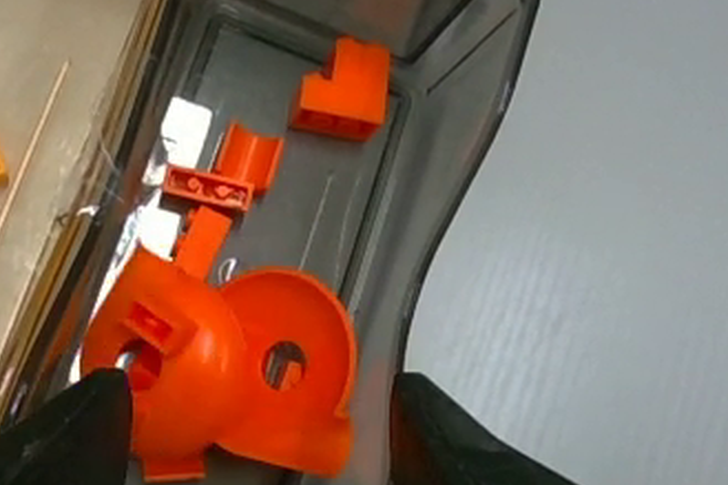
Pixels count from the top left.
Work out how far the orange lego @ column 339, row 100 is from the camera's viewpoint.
0.24 m

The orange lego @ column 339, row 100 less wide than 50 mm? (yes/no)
yes

